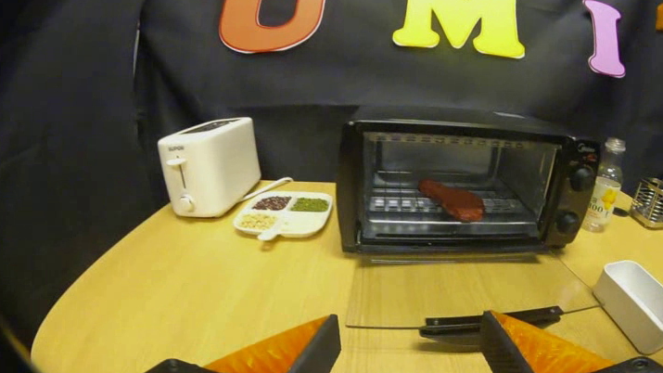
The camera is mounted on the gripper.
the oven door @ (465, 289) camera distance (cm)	28.6
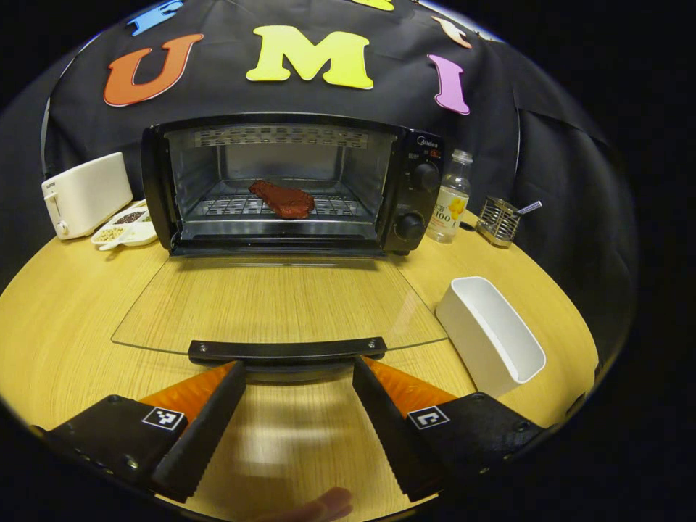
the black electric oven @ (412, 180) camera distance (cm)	22.7
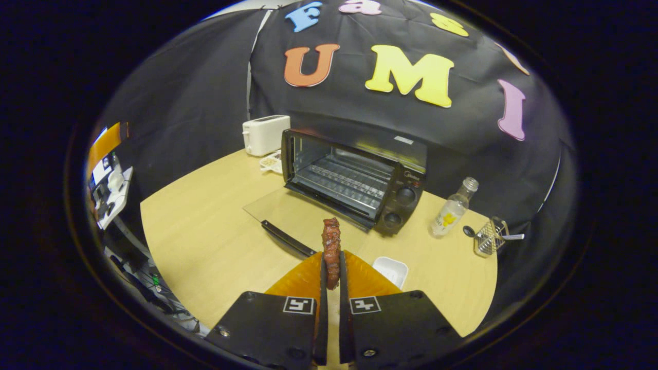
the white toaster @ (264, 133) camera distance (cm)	62.8
